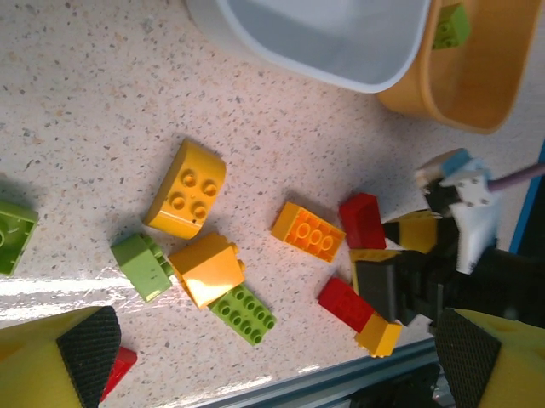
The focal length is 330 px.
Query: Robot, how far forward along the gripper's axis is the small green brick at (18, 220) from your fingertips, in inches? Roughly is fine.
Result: 3 inches.
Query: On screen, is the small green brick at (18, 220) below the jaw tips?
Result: No.
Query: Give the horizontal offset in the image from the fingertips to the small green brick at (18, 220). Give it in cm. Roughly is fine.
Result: 13 centimetres to the left.
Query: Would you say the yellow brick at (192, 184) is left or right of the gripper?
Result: Left.
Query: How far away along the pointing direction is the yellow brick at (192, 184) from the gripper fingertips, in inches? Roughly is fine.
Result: 5 inches.
